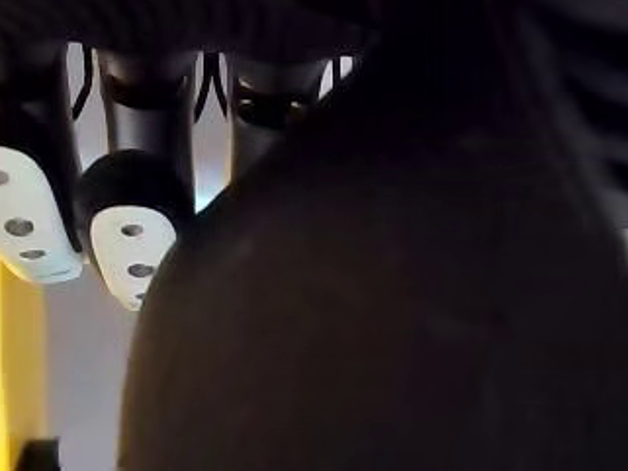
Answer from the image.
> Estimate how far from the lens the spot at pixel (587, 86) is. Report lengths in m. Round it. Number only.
0.07
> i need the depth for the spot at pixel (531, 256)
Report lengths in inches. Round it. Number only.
2
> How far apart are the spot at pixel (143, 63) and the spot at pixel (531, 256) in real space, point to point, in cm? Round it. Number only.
8
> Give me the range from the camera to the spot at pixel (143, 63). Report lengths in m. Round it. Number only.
0.11
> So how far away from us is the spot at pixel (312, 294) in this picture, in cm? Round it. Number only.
7
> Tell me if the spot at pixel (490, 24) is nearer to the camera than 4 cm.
no
